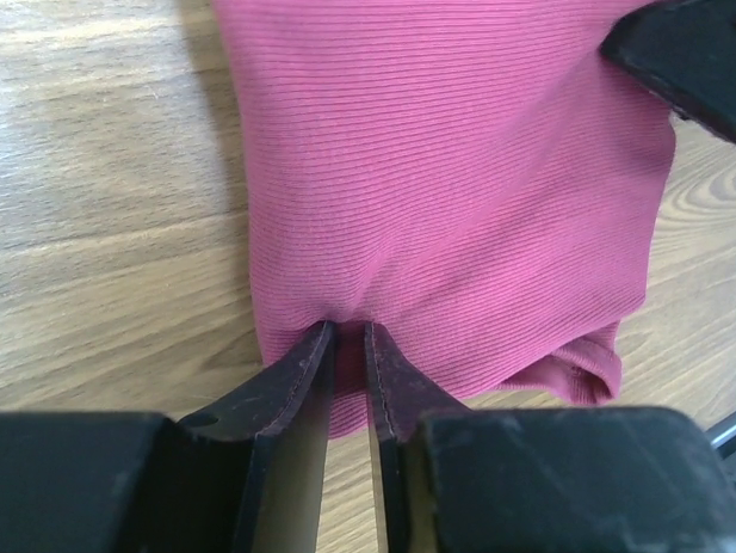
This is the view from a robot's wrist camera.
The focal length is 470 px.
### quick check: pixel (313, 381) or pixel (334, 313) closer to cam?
pixel (313, 381)

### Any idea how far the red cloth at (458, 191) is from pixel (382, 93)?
42 millimetres

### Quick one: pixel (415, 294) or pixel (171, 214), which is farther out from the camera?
pixel (415, 294)

